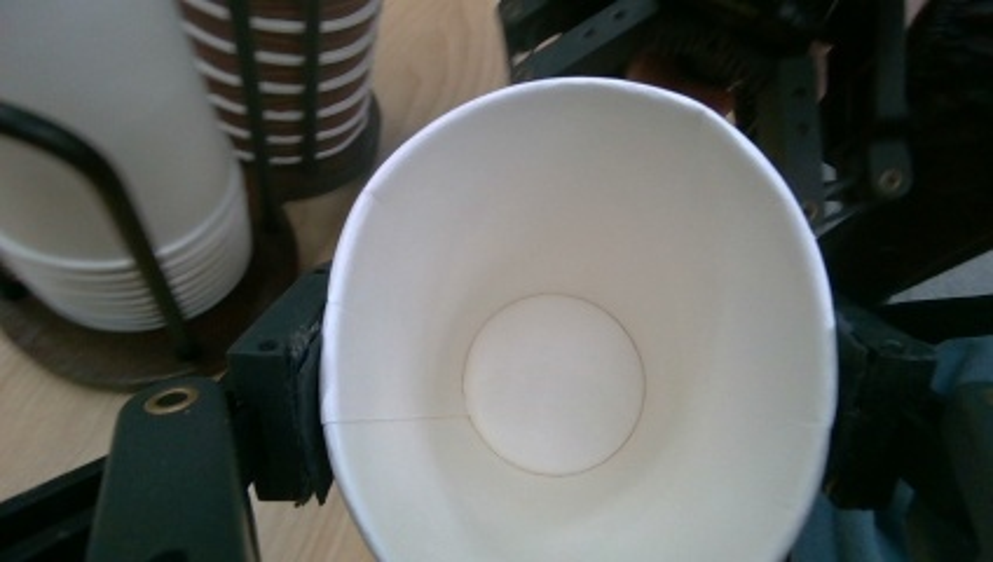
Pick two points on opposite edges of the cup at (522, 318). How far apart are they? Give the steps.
Real size ~ 6.7 cm
Edges: (324, 318), (832, 318)
Apparent size = 832 - 324 = 508 px
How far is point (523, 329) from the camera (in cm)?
10.9
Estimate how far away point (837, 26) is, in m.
0.153
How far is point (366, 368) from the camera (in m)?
0.075
